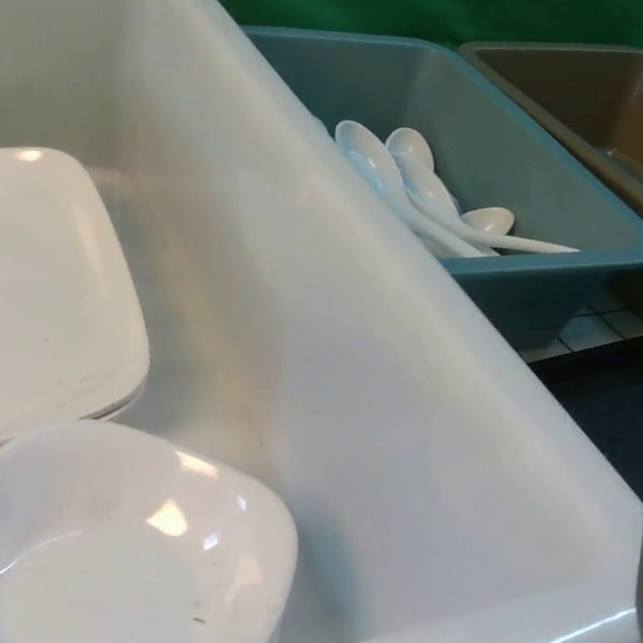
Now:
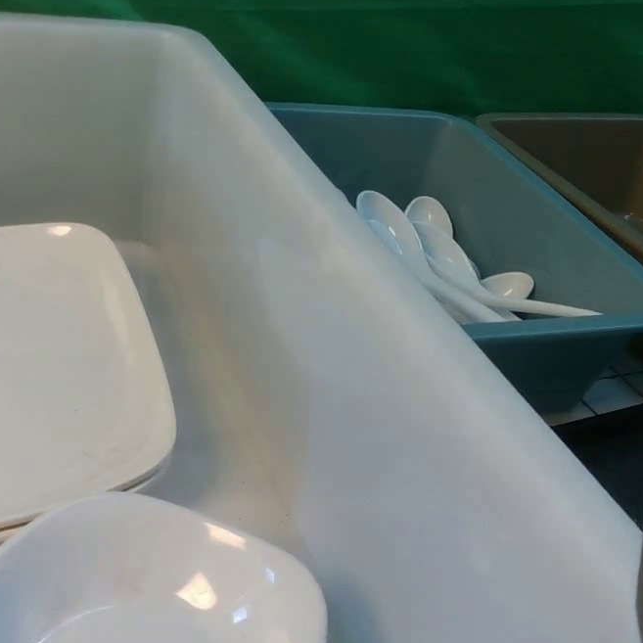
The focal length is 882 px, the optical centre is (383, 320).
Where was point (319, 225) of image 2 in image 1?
[295, 154]
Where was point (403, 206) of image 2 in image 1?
[383, 137]
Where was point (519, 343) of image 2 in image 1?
[497, 278]
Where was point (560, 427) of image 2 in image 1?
[536, 364]
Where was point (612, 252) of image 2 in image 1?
[593, 188]
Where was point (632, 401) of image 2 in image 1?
[608, 339]
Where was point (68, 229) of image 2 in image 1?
[38, 154]
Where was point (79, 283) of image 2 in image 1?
[50, 209]
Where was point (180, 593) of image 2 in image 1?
[150, 520]
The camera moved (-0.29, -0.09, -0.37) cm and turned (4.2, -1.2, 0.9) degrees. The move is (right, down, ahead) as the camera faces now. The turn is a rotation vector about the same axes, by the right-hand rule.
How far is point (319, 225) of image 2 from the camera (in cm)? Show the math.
Same point in image 1: (295, 154)
Lens distortion: small
Without the rotation = (295, 154) rotated by (-4.2, 1.2, -0.9) degrees = (312, 222)
Parallax in x = 312 - 319 = -7 px, too small to triangulate
Estimated depth ~ 39.6 cm
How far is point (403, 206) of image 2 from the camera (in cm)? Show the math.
Same point in image 1: (383, 137)
Lens distortion: small
Without the rotation = (383, 137) rotated by (-4.2, 1.2, -0.9) degrees = (399, 203)
Parallax in x = 399 - 403 = -4 px, too small to triangulate
Estimated depth ~ 72.3 cm
